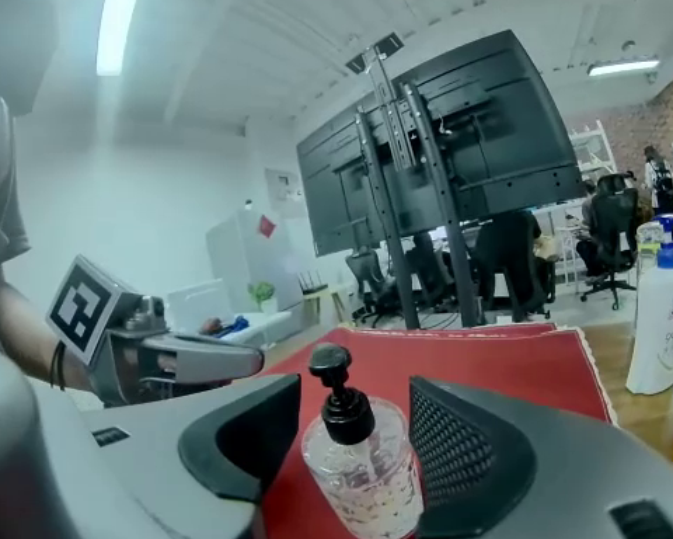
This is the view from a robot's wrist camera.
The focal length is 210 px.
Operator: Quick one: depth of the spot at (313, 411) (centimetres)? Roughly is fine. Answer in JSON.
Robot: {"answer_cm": 31}
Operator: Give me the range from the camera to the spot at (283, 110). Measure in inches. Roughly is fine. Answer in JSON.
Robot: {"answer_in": 96}
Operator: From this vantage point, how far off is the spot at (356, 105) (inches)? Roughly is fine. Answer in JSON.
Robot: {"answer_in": 35}
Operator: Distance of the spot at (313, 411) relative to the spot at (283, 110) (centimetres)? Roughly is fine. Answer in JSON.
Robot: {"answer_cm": 323}
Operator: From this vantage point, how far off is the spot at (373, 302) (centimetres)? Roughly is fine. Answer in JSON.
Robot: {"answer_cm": 314}
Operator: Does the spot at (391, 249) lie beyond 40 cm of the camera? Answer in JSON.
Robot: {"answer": true}
